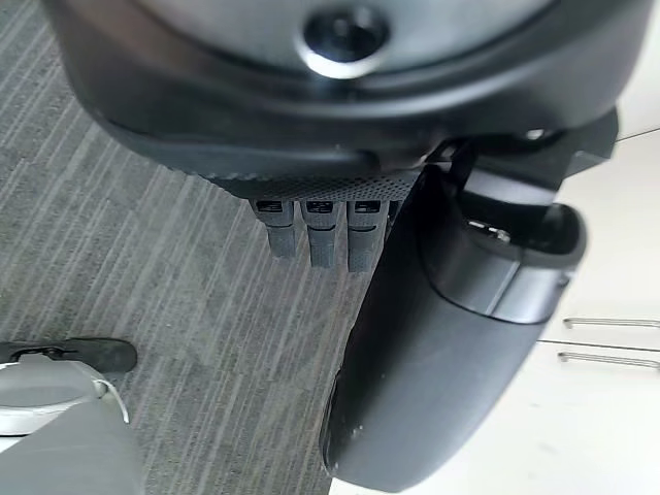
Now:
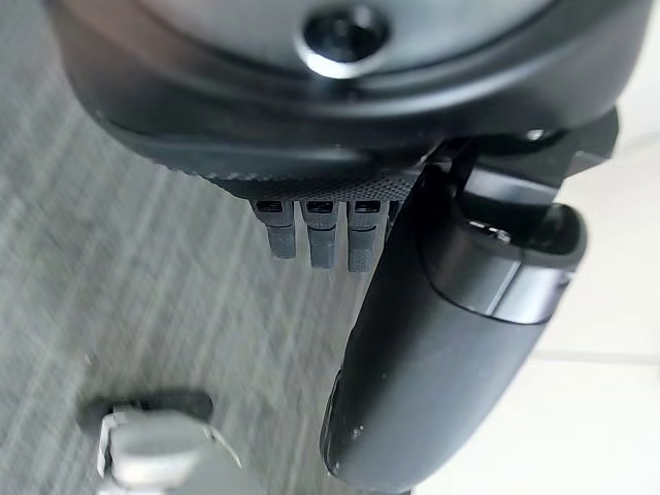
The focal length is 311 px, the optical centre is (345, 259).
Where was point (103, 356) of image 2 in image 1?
[19, 296]
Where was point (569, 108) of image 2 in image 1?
on the gripper
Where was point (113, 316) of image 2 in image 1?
[34, 255]
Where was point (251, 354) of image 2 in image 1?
[185, 311]
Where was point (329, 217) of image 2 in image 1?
on the gripper
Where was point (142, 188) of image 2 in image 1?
[78, 124]
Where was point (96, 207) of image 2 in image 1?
[23, 137]
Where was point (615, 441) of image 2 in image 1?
[514, 408]
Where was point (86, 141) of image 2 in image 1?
[20, 66]
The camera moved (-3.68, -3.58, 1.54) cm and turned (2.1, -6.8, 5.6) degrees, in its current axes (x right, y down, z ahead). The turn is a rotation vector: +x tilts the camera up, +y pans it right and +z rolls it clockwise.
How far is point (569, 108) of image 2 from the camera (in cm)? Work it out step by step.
Match in image 1: it moves with the camera, so can't triangulate
Estimated depth ≈ 4.6 cm
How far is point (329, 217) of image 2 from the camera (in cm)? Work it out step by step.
Match in image 1: it moves with the camera, so can't triangulate
Estimated depth ≈ 15.8 cm
